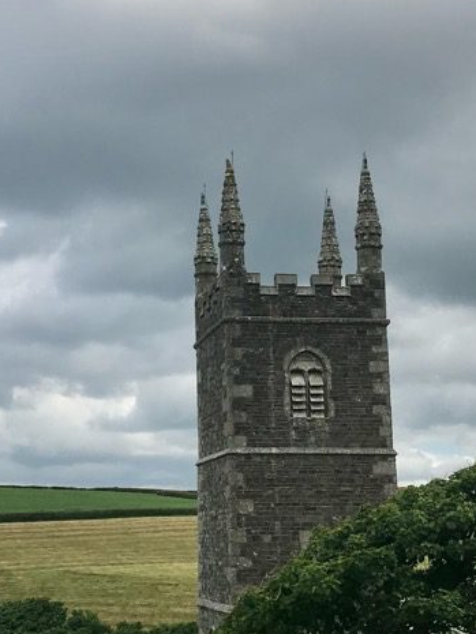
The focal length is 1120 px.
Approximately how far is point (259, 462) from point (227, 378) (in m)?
2.86

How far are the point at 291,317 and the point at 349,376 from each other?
2.65 m

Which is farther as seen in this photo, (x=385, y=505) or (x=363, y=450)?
(x=363, y=450)

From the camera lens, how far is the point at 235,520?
34.0m

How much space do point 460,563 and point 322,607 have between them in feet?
13.9

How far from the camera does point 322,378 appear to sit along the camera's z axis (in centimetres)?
3576

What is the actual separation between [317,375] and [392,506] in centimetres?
870

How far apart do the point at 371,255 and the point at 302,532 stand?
936 centimetres

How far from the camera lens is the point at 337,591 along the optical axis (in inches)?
955

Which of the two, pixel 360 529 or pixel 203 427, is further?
pixel 203 427

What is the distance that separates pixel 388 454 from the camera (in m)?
35.5

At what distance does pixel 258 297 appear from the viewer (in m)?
35.9

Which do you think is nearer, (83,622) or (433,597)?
(433,597)

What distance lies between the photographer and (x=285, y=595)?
80.2ft

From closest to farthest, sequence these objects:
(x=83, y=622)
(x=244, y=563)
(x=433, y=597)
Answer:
(x=433, y=597)
(x=244, y=563)
(x=83, y=622)

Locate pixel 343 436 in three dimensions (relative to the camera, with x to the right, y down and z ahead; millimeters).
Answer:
(3241, 3778, 35304)

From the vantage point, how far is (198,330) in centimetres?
4028

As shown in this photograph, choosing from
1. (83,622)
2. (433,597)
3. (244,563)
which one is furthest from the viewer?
(83,622)

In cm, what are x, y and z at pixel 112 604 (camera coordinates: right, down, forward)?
(-805, 1855, 7097)

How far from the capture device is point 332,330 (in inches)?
1422

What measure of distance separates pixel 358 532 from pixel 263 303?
1083 cm

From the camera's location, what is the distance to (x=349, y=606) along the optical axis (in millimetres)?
25194

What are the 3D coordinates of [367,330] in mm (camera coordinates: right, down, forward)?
(4120, 475, 36548)
